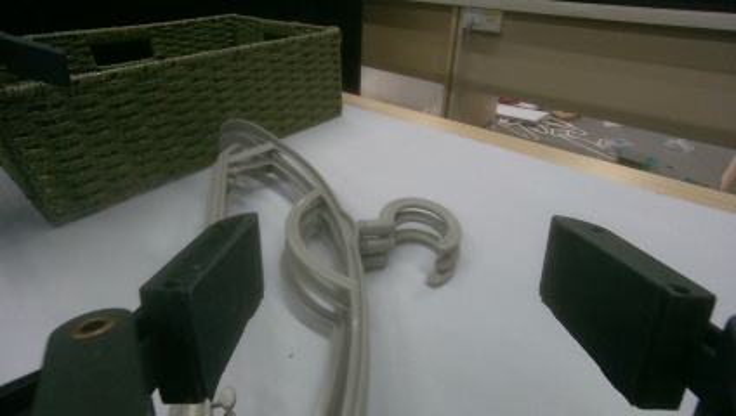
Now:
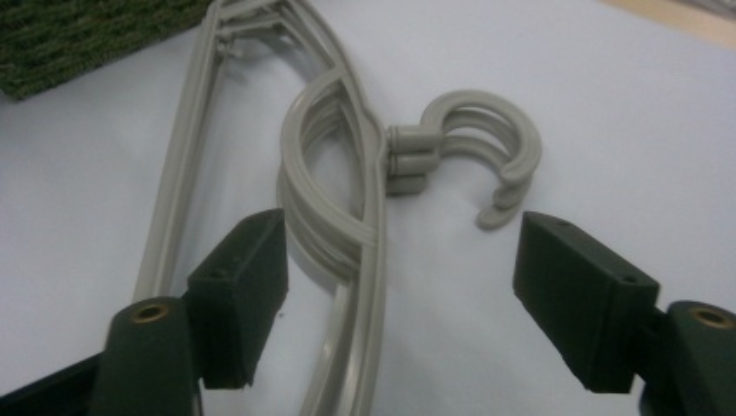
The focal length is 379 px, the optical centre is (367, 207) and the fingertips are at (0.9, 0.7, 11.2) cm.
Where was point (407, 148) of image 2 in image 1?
[372, 234]
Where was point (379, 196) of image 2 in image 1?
[358, 262]
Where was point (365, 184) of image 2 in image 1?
[347, 256]
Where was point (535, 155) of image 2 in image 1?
[458, 233]
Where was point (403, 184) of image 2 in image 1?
[372, 261]
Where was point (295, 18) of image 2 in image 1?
[282, 160]
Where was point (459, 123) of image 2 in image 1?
[405, 219]
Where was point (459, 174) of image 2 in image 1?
[409, 254]
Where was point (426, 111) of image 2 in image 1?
[382, 211]
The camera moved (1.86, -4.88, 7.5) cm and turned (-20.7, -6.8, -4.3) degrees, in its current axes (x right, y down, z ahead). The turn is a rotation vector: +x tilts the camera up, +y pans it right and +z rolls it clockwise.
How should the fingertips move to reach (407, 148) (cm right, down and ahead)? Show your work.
Same point in image 1: (372, 234)
Lens distortion: small
Corrected for the turn = (372, 234) rotated by (20.7, 6.8, 4.3) degrees = (422, 96)
Parallax in y = 96 - 148 = -52 px
Pixels from centre = 96 - 207 = -111 px
Depth = (focal length * move down - pixels from centre * move ahead) / parallax = (379 * (-4.88) - (-111) * 7.5) / (-52) = (-1849.52 - (-832.5)) / (-52) = -1017.02 / (-52) = 19.6 cm
Right of the camera = (x - centre x) * depth / focal length = (407 - 367) * 19.6 / 379 = 2.1 cm
Down from the camera = (y - centre y) * depth / focal length = (148 - 207) * 19.6 / 379 = -3.1 cm
From the fingertips = (right, down, depth) - fingertips = (2.1, -3.1, 19.6) - (0.9, 0.7, 11.2) = (1.2, -3.8, 8.4) cm
Between the fingers? no
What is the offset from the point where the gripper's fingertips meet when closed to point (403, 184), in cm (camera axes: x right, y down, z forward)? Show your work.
Same point in image 1: (372, 261)
Lens distortion: small
Corrected for the turn = (372, 261) rotated by (20.7, 6.8, 4.3) degrees = (419, 124)
Parallax in y = 124 - 184 = -60 px
Pixels from centre = 124 - 207 = -83 px
Depth = (focal length * move down - pixels from centre * move ahead) / parallax = (379 * (-4.88) - (-83) * 7.5) / (-60) = (-1849.52 - (-622.5)) / (-60) = -1227.02 / (-60) = 20.5 cm
Right of the camera = (x - centre x) * depth / focal length = (403 - 367) * 20.5 / 379 = 1.9 cm
Down from the camera = (y - centre y) * depth / focal length = (184 - 207) * 20.5 / 379 = -1.2 cm
From the fingertips = (right, down, depth) - fingertips = (1.9, -1.2, 20.5) - (0.9, 0.7, 11.2) = (1.0, -1.9, 9.3) cm
Between the fingers? no
